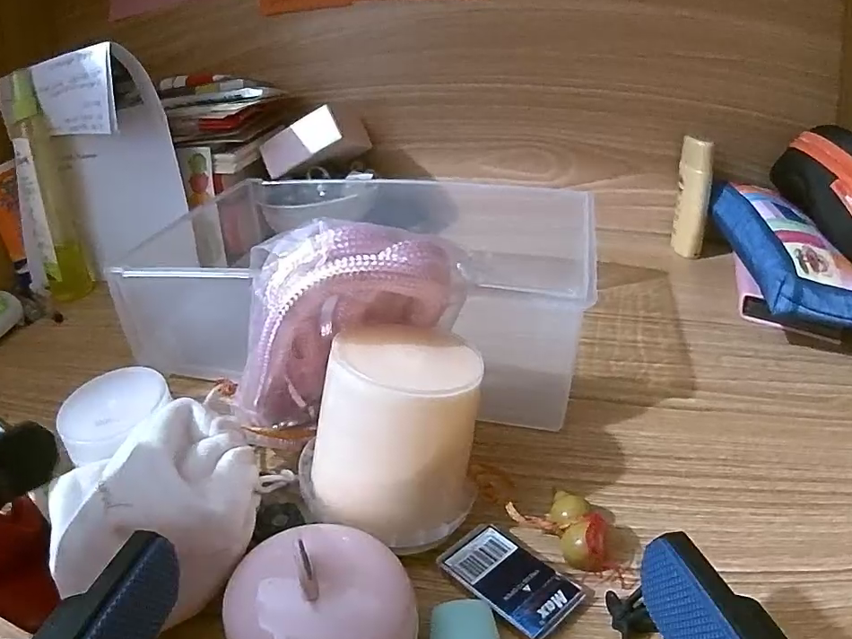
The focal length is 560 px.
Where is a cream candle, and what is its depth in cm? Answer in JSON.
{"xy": [404, 389], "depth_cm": 17.0}
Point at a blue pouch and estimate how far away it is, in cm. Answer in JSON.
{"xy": [802, 275], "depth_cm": 26.8}
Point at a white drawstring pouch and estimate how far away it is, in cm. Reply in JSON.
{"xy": [184, 482], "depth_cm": 16.8}
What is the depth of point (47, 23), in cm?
41.4
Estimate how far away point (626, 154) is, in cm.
42.4
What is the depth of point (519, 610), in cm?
17.4
